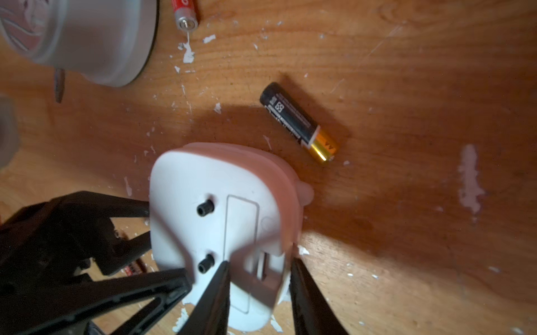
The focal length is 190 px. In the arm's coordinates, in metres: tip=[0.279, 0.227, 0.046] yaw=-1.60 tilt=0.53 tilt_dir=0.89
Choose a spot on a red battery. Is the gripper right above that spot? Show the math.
Red battery: pixel (189, 24)
Going straight down, the gripper lands at: (263, 270)
Gap right in the image ~ -0.068 m
Gap up in the image ~ 0.131 m
Image right, in the arm's axes = (cos(yaw), sin(yaw)) = (cos(-1.60), sin(-1.60)) = (-0.029, -1.000)
Image up, in the arm's axes = (-sin(yaw), cos(yaw)) = (1.000, -0.029)
Move = gap right * image right + gap up * image up = -0.068 * (-0.029, -1.000) + 0.131 * (1.000, -0.029) = (0.133, 0.064) m
New position = tip + move = (0.279, 0.227) + (0.133, 0.064) = (0.412, 0.291) m
Length of the move = sqrt(0.133**2 + 0.064**2) = 0.148 m
Lined up (within 0.02 m)? 0.148 >= 0.02, so no
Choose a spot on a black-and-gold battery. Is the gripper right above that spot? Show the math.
Black-and-gold battery: pixel (284, 108)
Going straight down, the gripper lands at: (263, 270)
Gap right in the image ~ 0.002 m
Gap up in the image ~ 0.077 m
Image right, in the arm's axes = (cos(yaw), sin(yaw)) = (cos(-1.60), sin(-1.60)) = (-0.029, -1.000)
Image up, in the arm's axes = (-sin(yaw), cos(yaw)) = (1.000, -0.029)
Move = gap right * image right + gap up * image up = 0.002 * (-0.029, -1.000) + 0.077 * (1.000, -0.029) = (0.077, -0.004) m
New position = tip + move = (0.279, 0.227) + (0.077, -0.004) = (0.356, 0.223) m
Length of the move = sqrt(0.077**2 + (-0.004)**2) = 0.077 m
Lined up (within 0.02 m)? 0.077 >= 0.02, so no
